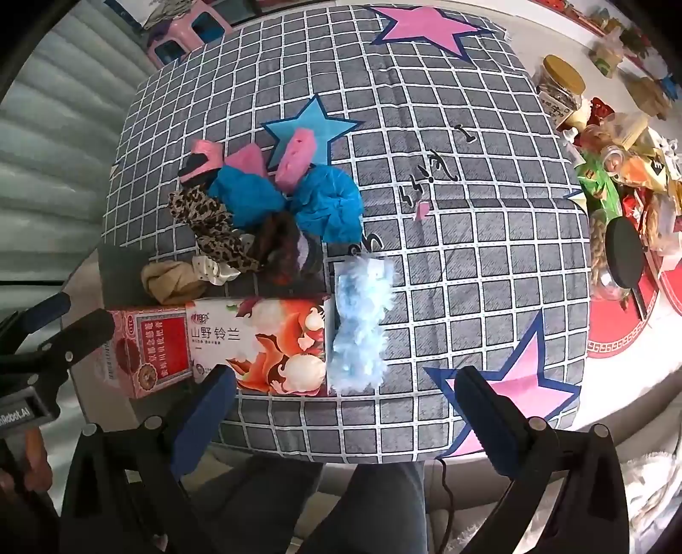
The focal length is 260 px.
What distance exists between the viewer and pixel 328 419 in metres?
0.278

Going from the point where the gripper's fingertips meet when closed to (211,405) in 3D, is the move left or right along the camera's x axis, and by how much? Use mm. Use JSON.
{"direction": "left", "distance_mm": 51}

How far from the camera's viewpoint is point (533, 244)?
10.07 inches

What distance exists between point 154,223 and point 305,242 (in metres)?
0.275

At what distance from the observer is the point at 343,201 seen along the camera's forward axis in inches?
9.51

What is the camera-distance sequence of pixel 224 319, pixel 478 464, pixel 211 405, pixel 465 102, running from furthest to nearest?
pixel 478 464 → pixel 465 102 → pixel 224 319 → pixel 211 405

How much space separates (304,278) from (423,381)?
172 mm

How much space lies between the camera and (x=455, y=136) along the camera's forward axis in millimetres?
268

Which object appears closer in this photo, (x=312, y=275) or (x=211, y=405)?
(x=211, y=405)

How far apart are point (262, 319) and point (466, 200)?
253mm

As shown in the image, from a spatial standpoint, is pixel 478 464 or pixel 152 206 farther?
pixel 478 464

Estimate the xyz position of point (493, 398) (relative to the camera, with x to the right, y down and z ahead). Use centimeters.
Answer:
(5.2, 3.8, 7.5)

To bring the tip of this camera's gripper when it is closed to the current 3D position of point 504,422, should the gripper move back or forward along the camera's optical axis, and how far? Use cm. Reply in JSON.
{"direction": "back", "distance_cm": 6.6}

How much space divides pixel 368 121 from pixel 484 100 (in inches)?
7.02

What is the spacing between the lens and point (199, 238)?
7.66 inches

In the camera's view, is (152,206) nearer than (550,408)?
No

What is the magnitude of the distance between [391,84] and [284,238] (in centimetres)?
27.1

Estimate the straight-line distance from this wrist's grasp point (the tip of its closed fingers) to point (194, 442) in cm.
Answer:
8.2

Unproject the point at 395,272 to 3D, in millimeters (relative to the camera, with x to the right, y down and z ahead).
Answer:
(56, -20, 280)

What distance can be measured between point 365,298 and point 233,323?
0.415 feet

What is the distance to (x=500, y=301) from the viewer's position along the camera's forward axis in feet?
0.865

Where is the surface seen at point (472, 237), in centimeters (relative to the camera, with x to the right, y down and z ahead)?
(14.6, -6.0, 26.7)

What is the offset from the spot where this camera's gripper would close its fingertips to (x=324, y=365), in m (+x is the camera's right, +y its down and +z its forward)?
(-0.018, 0.029, 0.095)

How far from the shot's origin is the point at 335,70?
0.934 feet

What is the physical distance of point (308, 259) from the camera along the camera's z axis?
25.4 cm

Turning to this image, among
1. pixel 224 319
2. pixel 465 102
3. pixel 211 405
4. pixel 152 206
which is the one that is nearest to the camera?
pixel 211 405

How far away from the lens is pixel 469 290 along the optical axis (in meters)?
0.269
